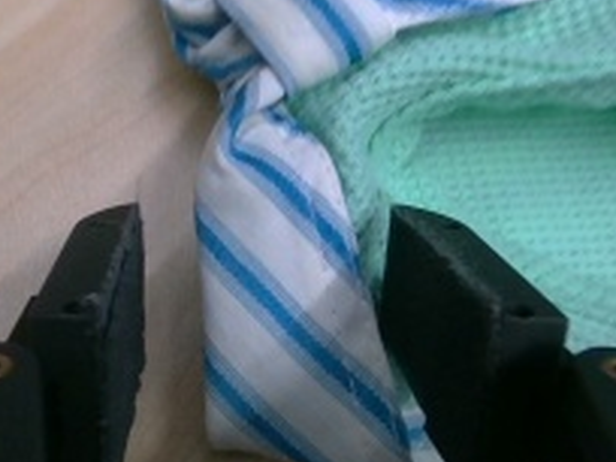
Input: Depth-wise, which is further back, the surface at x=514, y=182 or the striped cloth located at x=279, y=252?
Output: the surface at x=514, y=182
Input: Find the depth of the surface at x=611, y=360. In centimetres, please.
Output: 7.4cm
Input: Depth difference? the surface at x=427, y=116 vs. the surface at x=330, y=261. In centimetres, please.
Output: 2.3cm
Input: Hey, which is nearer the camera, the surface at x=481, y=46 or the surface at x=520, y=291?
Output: the surface at x=520, y=291
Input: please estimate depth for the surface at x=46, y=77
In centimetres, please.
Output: 12.4cm
